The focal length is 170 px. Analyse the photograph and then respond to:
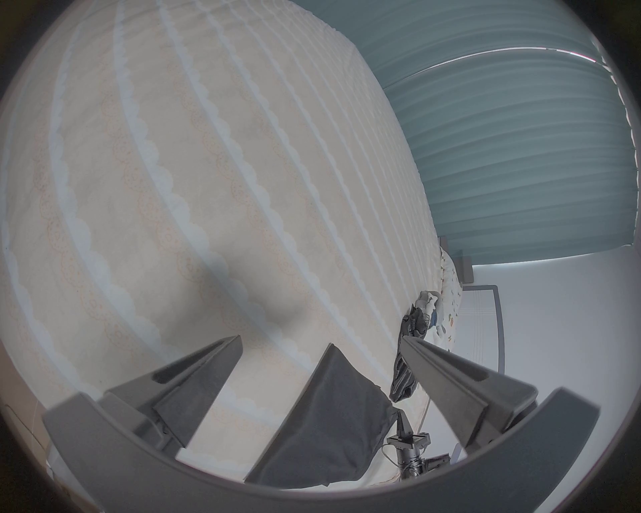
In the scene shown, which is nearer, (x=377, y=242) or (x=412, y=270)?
(x=377, y=242)

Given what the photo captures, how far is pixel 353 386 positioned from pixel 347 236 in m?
0.236

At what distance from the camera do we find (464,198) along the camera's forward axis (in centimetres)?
109.5

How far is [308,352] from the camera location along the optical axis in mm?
194

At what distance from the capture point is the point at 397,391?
13.96 inches

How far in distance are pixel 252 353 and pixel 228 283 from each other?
0.070 meters

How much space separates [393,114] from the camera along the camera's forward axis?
2.470 feet

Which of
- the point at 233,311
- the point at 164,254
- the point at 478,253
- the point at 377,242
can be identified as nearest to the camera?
the point at 164,254

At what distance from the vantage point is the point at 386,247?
37.9 cm

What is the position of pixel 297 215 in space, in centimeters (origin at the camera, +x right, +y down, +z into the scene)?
(-2.6, -4.8, 20.1)

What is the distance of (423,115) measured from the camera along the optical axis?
2.954 ft

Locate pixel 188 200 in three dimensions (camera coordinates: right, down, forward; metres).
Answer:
(-0.107, -0.046, 0.117)

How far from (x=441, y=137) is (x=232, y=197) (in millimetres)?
1477

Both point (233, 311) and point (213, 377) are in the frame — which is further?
point (233, 311)

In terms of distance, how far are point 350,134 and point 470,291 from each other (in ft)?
5.020

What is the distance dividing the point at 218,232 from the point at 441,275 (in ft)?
4.014

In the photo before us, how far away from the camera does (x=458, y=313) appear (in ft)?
3.452

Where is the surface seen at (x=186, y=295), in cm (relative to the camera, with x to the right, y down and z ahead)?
(-10.3, 3.0, 11.2)

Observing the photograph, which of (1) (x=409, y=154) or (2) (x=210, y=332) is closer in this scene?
(2) (x=210, y=332)

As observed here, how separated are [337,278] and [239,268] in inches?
5.47

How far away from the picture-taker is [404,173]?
62.0cm

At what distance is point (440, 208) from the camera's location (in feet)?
4.129

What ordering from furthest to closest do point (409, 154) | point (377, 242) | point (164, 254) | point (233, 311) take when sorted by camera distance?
1. point (409, 154)
2. point (377, 242)
3. point (233, 311)
4. point (164, 254)
